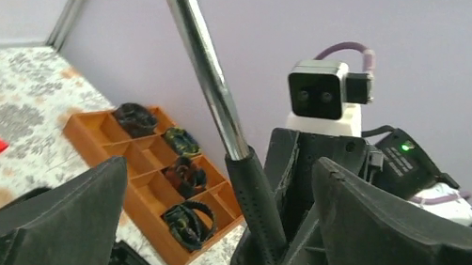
The camera sees the handle at column 267, row 212 at a depth of 0.174 metres.
The side of the gripper that the handle at column 267, row 212 is on is the right.
